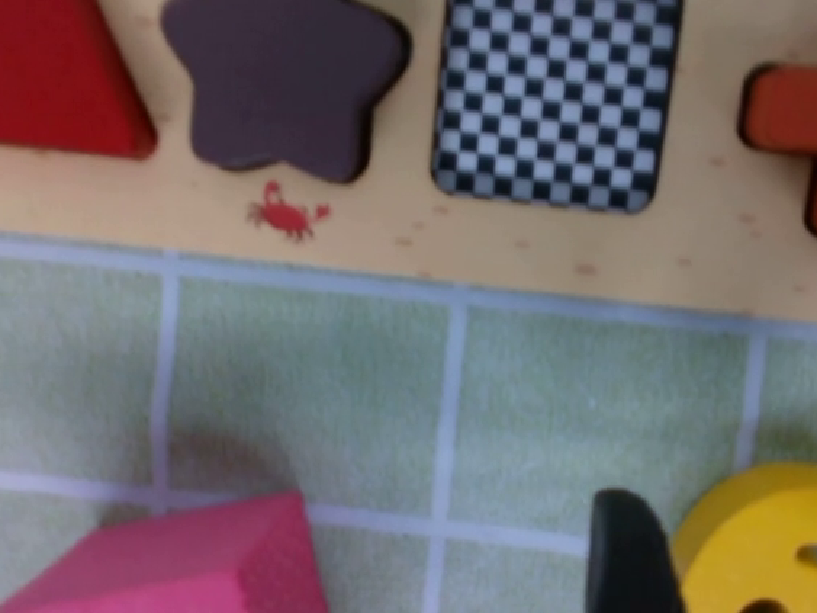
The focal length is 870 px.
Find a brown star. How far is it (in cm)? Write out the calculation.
Pixel: (290, 63)
Opposite edges: (173, 48), (399, 74)
Apparent span = sqrt((399 - 173)^2 + (74 - 48)^2) = 227 px
Real span: about 3.5 cm
Depth = focal length * real span / apparent span = 870 * 3.5 / 227 = 13.4 cm
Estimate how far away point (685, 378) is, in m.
0.154
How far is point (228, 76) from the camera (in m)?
0.135
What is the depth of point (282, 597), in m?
0.138
